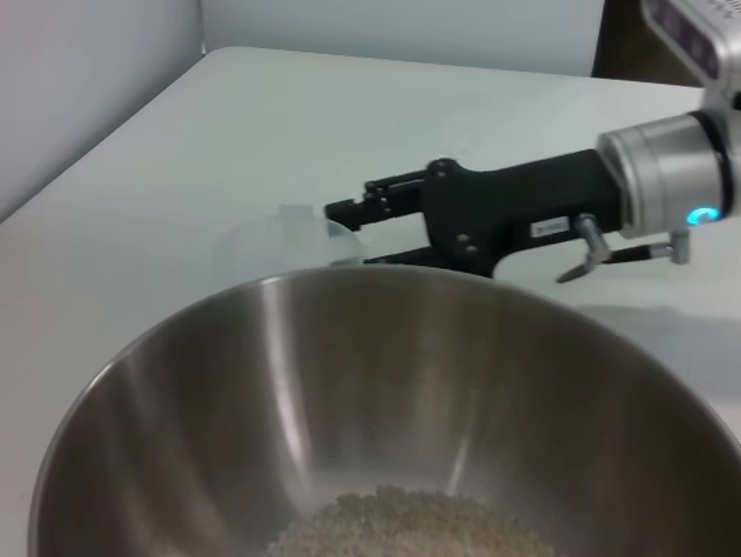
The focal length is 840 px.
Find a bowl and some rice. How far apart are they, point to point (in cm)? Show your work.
Bowl: pixel (299, 390), depth ~ 35.5 cm
Rice: pixel (387, 523), depth ~ 34.7 cm
Difference in the image plane ~ 6.4 cm
Depth difference = 35.5 - 34.7 = 0.8 cm
Straight-line distance = sqrt(difference in the image plane**2 + depth difference**2) = sqrt(6.4**2 + 0.8**2) = 6.4 cm
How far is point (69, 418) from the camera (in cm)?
27.2
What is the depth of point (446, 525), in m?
0.344
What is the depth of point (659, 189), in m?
0.386
